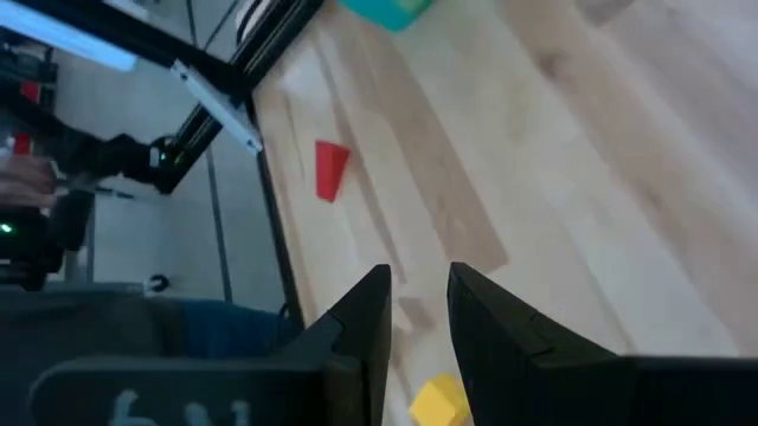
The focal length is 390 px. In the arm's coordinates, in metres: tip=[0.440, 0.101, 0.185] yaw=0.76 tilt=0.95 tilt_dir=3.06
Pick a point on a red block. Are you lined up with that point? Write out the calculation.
Red block: at (333, 154)
Where the gripper would land if it went straight down: (600, 308)
Offset right in the picture ≈ -0.219 m
Offset up in the picture ≈ 0.163 m
Picture right, in the arm's axes = (cos(yaw), sin(yaw)) = (cos(0.76), sin(0.76)) = (0.725, 0.689)
Picture up, in the arm's axes = (-sin(yaw), cos(yaw)) = (-0.689, 0.725)
Move = offset right × picture right + offset up × picture up = -0.219 × (0.725, 0.689) + 0.163 × (-0.689, 0.725) = (-0.271, -0.033) m
Target = tip + move = (0.440, 0.101) + (-0.271, -0.033) = (0.169, 0.068) m
Length of the move = √((-0.271)² + (-0.033)²) = 0.273 m
Lined up (within 0.02 m)? 0.273 ≥ 0.02, so no
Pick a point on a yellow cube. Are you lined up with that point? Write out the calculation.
Yellow cube: at (441, 404)
Where the gripper would land if it went straight down: (600, 308)
Offset right in the picture ≈ -0.102 m
Offset up in the picture ≈ -0.062 m
Picture right, in the arm's axes = (cos(yaw), sin(yaw)) = (cos(0.76), sin(0.76)) = (0.725, 0.689)
Picture up, in the arm's axes = (-sin(yaw), cos(yaw)) = (-0.689, 0.725)
Move = offset right × picture right + offset up × picture up = -0.102 × (0.725, 0.689) + (-0.062) × (-0.689, 0.725) = (-0.031, -0.115) m
Target = tip + move = (0.440, 0.101) + (-0.031, -0.115) = (0.409, -0.014) m
Length of the move = √((-0.031)² + (-0.115)²) = 0.119 m
Lined up (within 0.02 m)? 0.119 ≥ 0.02, so no
